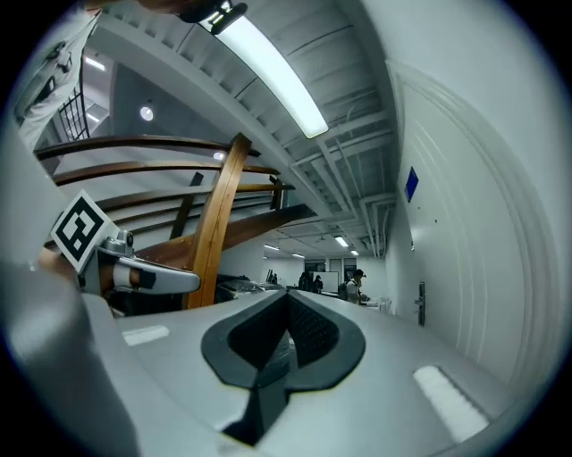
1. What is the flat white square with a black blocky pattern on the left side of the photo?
A fiducial marker
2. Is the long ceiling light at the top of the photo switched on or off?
Switched on
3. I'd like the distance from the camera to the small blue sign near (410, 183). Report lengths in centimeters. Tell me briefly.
I'd say 71.7 centimetres.
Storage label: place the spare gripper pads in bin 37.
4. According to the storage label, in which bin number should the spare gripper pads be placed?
The spare gripper pads should be placed in bin 37.
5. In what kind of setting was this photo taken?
It was taken indoors, in a large room with exposed pipes and ducts overhead.
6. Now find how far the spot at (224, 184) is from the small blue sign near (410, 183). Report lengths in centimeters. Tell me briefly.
127.4 centimetres
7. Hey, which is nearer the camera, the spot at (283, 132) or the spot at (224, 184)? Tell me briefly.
The spot at (224, 184) is closest.
